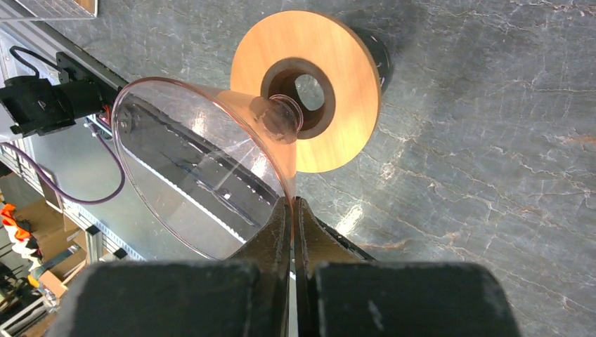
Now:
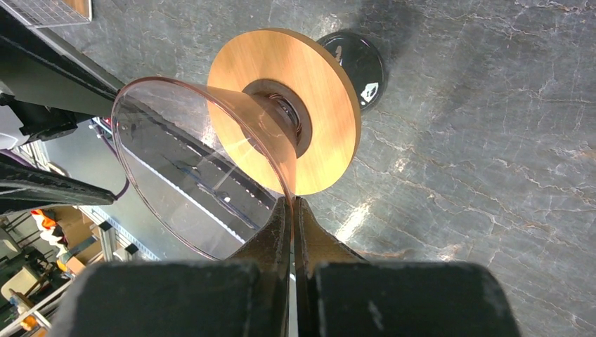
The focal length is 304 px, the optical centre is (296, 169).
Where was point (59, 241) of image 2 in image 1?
[32, 253]
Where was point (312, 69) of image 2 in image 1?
[339, 47]
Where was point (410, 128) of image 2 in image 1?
[413, 119]
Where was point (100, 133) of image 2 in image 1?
[96, 132]
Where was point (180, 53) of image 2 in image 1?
[188, 48]
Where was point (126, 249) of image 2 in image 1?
[115, 254]
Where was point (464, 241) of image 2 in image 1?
[463, 229]
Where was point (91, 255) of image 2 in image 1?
[67, 269]
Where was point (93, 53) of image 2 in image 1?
[95, 49]
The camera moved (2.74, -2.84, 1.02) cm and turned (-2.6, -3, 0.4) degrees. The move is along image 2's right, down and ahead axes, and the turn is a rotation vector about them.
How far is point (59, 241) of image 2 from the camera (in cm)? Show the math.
Same point in image 1: (32, 253)
Lens distortion: small
With the camera's turn undone = (32, 253) rotated by (2.6, 3, -0.4) degrees = (62, 237)
Parallax in y = 237 - 241 = -4 px, too small to triangulate
Depth ≈ 275.8 cm
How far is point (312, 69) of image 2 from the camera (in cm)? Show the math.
Same point in image 1: (339, 47)
Lens distortion: small
With the camera's turn undone = (339, 47) rotated by (2.6, 3, -0.4) degrees = (355, 29)
Parallax in x = 355 - 312 = 43 px
Pixels from centre = 355 - 296 = 59 px
Depth = (focal length × move right - pixels from centre × move ahead) / parallax = (304 × 2.74 - 59 × 1.02) / 43 = (832.96 - 60.18) / 43 = 772.78 / 43 = 18.0 cm
